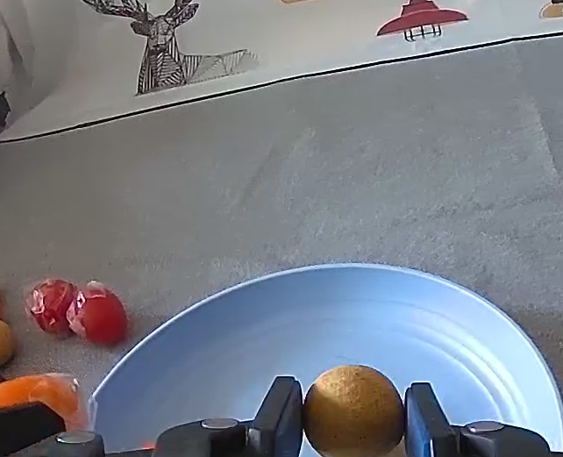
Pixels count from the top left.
### What's the camera depth reading for the small brown round fruit at (354, 413)? No need to be exact.
5 in.

### Check whether the spot at pixel (96, 244) lies at a greater depth than the spot at pixel (212, 391). Write 1 for yes and 0 for no.
1

### Checking: how far is the spot at pixel (373, 145) from my camera right now? No need to be exact.
17 in.

